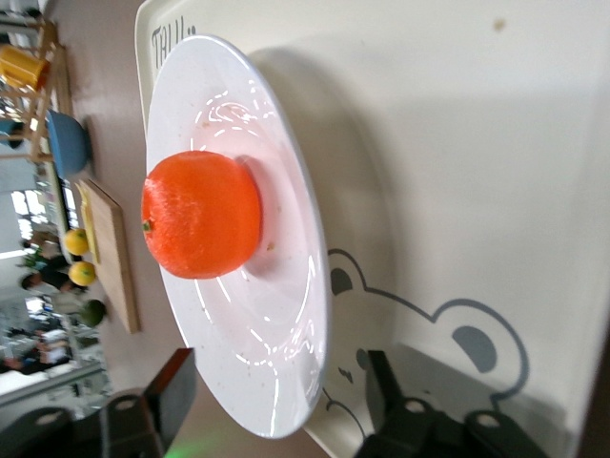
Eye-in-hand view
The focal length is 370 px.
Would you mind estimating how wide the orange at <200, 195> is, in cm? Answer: 6.4 centimeters.
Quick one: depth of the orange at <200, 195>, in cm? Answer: 18.7 centimeters.
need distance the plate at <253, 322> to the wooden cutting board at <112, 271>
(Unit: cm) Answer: 54.1 centimeters.
